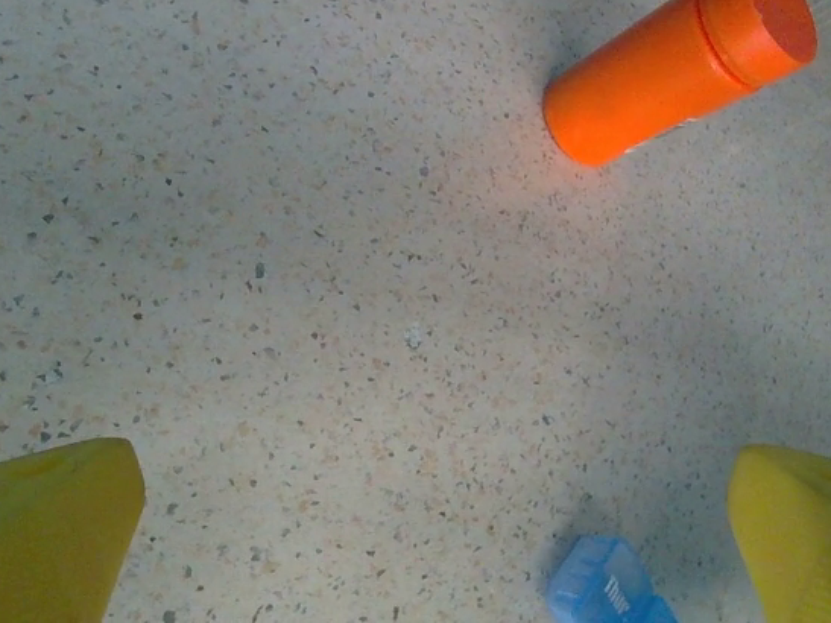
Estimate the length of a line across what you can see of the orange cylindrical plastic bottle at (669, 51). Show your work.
Physical size ≈ 4.9 cm
Edges: (648, 15), (707, 113)
Apparent size = √((707 − 648)² + (113 − 15)²) = 114 px
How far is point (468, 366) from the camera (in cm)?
23.9
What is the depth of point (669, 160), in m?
0.354
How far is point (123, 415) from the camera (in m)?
0.171
